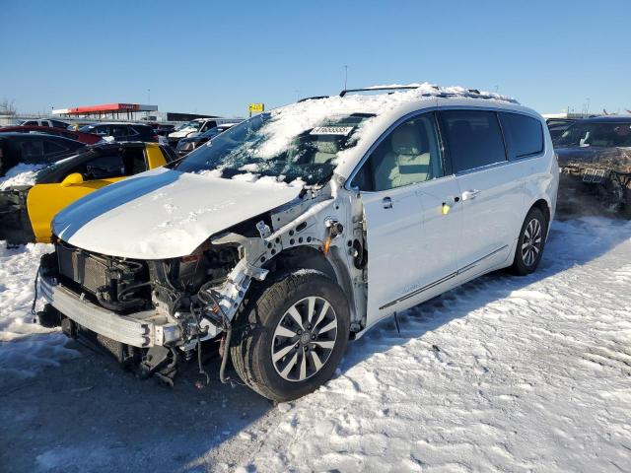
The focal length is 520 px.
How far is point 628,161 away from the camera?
7.98 metres

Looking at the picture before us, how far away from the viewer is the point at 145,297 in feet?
10.3

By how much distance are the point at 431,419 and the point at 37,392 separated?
8.36 feet

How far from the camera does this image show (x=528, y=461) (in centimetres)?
264

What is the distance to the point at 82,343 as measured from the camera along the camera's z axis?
3488mm

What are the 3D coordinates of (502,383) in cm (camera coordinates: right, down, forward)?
(122, 96, 342)

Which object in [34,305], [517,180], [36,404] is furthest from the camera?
[517,180]

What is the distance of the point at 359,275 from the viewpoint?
358 cm

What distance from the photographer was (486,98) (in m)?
5.21

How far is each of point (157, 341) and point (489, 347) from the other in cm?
247

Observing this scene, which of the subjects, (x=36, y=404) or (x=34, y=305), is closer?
(x=36, y=404)

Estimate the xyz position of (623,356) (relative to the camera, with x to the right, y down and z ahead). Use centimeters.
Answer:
(224, 87, 380)

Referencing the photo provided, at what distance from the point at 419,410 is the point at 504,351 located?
1.12 metres

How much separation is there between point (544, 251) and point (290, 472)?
211 inches

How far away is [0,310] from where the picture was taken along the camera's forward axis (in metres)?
4.65

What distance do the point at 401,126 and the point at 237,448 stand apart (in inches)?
98.5

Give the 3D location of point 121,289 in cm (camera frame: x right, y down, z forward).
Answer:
(-113, 31, 304)

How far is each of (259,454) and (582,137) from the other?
9.03 meters

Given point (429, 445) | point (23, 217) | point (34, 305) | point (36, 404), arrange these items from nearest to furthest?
point (429, 445)
point (36, 404)
point (34, 305)
point (23, 217)

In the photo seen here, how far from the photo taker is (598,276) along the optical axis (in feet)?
18.8

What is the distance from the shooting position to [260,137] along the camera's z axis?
14.3 feet

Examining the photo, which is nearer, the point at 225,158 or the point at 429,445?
the point at 429,445
